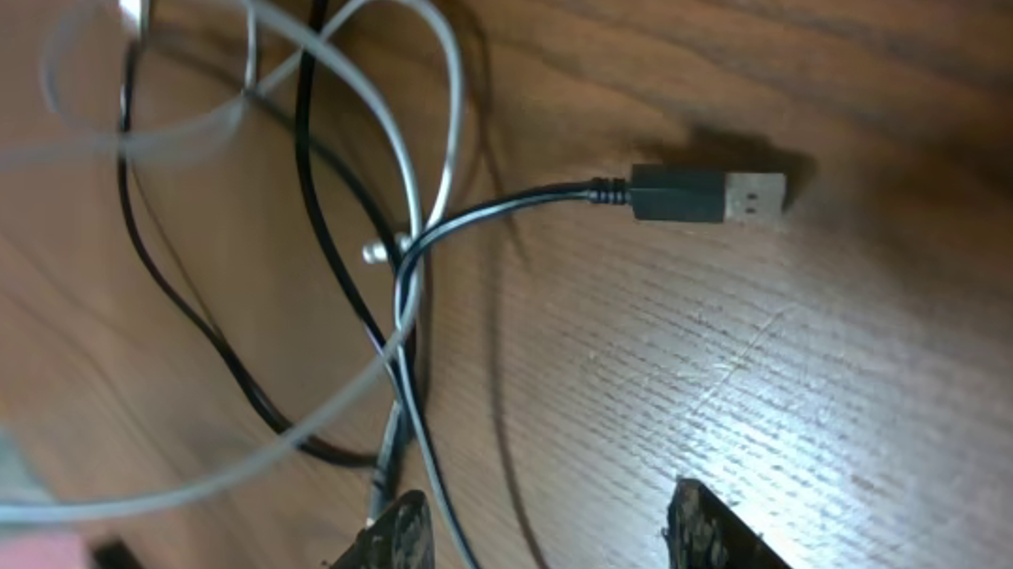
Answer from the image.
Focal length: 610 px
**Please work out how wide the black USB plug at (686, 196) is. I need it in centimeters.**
approximately 1.2 cm

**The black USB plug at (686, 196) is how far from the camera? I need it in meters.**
approximately 0.142 m

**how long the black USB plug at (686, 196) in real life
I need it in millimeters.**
approximately 35 mm

